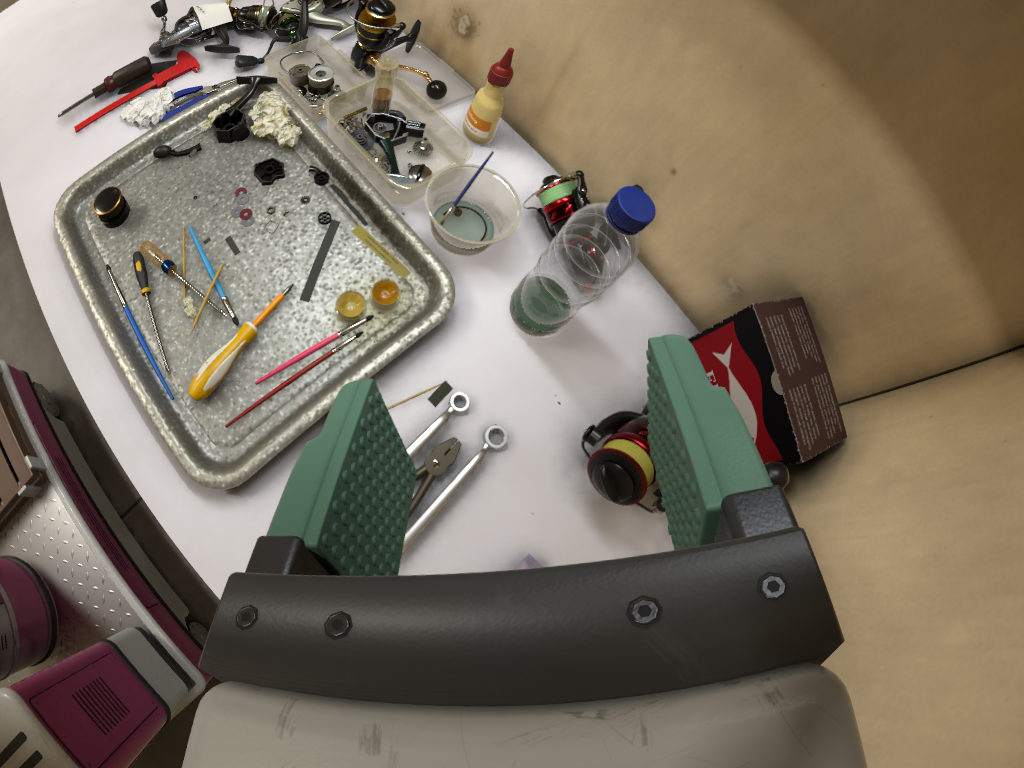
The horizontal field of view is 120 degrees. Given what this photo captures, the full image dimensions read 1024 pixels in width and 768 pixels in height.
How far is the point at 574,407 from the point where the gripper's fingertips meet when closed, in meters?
0.365

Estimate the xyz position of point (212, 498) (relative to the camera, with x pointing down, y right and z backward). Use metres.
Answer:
(0.100, -0.261, -0.361)

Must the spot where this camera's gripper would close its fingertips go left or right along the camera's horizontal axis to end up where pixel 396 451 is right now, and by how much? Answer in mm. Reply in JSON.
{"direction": "left", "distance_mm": 34}

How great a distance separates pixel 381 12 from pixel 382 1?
0.55 inches

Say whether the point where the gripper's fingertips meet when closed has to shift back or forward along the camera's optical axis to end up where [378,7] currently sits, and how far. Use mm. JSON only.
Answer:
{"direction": "forward", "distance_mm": 279}

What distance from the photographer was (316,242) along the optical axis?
44.5 centimetres

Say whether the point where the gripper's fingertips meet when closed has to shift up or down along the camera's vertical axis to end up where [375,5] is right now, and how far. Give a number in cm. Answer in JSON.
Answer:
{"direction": "up", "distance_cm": 42.5}

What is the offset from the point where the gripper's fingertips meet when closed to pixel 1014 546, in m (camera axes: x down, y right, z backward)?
(0.089, 0.299, -0.036)

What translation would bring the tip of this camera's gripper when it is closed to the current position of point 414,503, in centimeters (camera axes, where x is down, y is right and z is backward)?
(9.6, -8.7, -27.8)

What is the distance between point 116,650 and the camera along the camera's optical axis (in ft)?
1.705

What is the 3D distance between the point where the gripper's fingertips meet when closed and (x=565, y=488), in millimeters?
352

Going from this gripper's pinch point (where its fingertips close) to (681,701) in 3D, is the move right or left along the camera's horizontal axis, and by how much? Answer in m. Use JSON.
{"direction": "right", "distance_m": 0.018}

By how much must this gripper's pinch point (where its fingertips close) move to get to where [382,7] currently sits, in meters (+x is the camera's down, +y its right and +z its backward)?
(-0.423, -0.145, -0.281)

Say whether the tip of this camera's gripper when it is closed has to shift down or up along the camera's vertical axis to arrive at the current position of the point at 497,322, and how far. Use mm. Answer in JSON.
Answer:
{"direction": "up", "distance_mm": 70}

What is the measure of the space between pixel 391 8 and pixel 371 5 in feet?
0.076

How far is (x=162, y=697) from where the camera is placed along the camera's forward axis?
540 millimetres

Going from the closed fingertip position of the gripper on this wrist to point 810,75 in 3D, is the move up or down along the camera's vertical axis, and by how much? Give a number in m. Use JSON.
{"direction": "up", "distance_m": 0.253}

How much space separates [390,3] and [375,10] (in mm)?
21

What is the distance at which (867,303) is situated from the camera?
37.3 centimetres

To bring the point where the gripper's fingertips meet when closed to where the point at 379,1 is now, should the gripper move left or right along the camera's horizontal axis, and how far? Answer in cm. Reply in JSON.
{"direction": "left", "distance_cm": 14.8}
